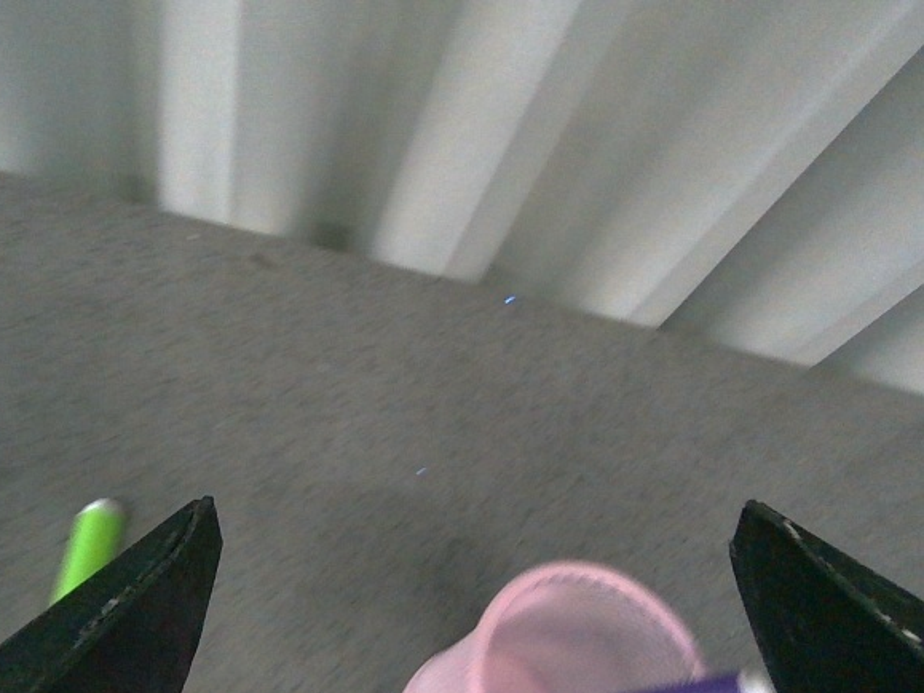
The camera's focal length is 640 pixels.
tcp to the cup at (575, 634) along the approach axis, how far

About 8.4 cm.

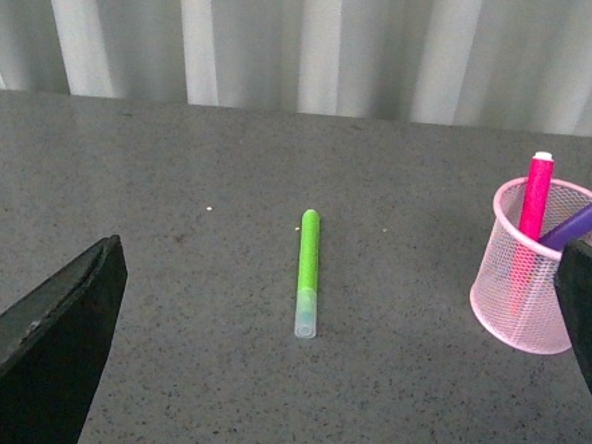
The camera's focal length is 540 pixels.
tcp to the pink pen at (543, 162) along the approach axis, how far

About 21.6 cm.

